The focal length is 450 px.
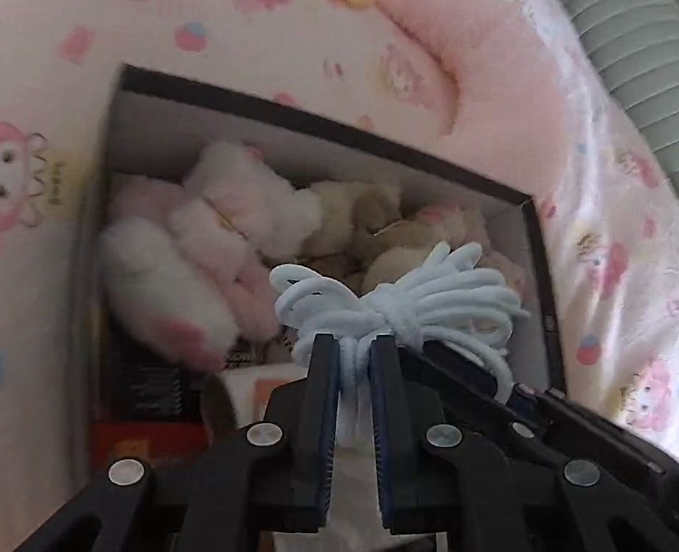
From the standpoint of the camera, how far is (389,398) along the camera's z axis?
91 millimetres

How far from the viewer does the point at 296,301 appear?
144mm

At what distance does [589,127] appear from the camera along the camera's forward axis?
56.0 cm

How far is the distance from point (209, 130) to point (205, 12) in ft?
0.622

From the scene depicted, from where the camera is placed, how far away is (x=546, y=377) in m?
0.298

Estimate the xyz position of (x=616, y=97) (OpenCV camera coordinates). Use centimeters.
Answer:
(56.6, -35.1, 73.1)

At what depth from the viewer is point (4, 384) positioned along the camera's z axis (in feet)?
0.587

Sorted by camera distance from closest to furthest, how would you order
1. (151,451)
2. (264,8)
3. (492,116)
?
(151,451) → (264,8) → (492,116)

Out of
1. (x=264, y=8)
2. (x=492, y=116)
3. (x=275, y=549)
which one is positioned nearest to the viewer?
(x=275, y=549)

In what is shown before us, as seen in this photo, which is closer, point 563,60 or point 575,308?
point 575,308

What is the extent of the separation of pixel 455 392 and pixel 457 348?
0.072 feet

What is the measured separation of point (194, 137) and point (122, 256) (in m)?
0.074

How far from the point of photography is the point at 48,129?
0.723 ft

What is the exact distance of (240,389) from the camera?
179 millimetres

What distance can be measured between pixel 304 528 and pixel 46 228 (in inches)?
8.82

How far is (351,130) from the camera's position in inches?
9.18

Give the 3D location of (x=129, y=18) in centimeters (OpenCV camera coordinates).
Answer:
(-16.1, -18.9, 26.9)

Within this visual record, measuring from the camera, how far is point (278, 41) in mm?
355

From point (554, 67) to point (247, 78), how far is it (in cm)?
34.6

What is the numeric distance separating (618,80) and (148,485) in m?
0.988

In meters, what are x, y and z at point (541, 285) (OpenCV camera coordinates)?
(0.150, 0.010, 0.310)

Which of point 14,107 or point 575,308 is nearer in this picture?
point 14,107

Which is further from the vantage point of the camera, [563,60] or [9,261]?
[563,60]
